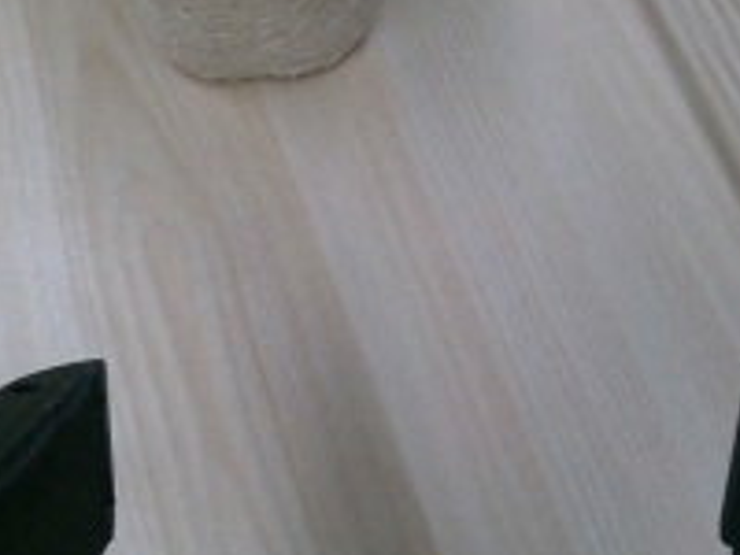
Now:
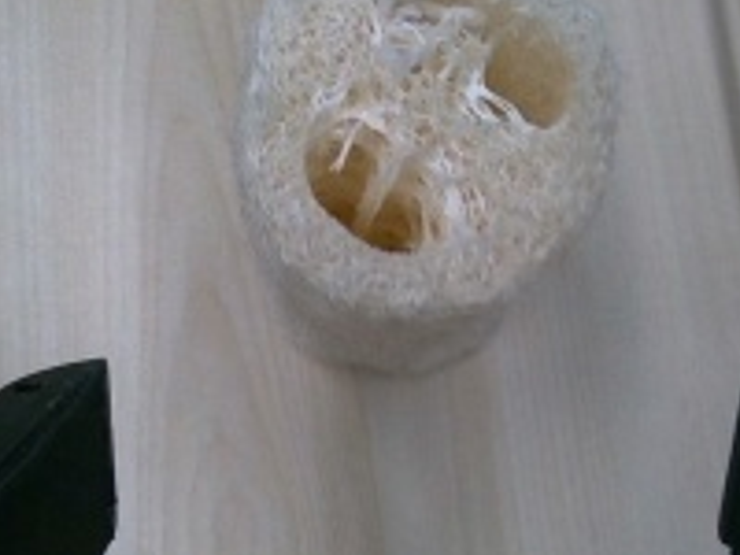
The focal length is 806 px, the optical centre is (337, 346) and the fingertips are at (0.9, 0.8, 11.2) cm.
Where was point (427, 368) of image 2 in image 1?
[317, 66]
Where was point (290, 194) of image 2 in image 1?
out of view
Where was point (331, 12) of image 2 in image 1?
out of view
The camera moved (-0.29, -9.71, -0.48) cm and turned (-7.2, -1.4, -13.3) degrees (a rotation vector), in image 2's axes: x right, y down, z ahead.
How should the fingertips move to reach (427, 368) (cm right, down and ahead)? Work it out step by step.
Same point in image 1: (317, 66)
Lens distortion: small
With the camera's turn undone = (317, 66) rotated by (7.2, 1.4, 13.3) degrees = (417, -47)
Disparity in y = -47 - 368 = -415 px
Pixels from centre = -47 - 346 = -393 px
Depth = (focal length · move down - pixels from centre · move ahead) / disparity = (806 · (-9.71) - (-393) · (-0.48)) / (-415) = (-7826.26 - 188.64) / (-415) = -8014.9 / (-415) = 19.3 cm
Right of the camera = (x - centre x) · depth / focal length = (427 - 337) · 19.3 / 806 = 2.2 cm
Down from the camera = (y - centre y) · depth / focal length = (368 - 346) · 19.3 / 806 = 0.5 cm
From the fingertips = (right, down, depth) - fingertips = (2.2, 0.5, 19.3) - (0.9, 0.8, 11.2) = (1.3, -0.3, 8.1) cm
Between the fingers? no
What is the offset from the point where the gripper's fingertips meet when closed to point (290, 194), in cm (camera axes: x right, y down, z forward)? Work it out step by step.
Same point in image 1: out of view, so can't triangulate
Depth ≈ 11.9 cm
Right of the camera = (x - centre x) · depth / focal length = (290 - 337) · 11.9 / 806 = -0.7 cm
Down from the camera = (y - centre y) · depth / focal length = (194 - 346) · 11.9 / 806 = -2.2 cm
From the fingertips = (right, down, depth) - fingertips = (-0.7, -2.2, 11.9) - (0.9, 0.8, 11.2) = (-1.6, -3.0, 0.7) cm
Between the fingers? no
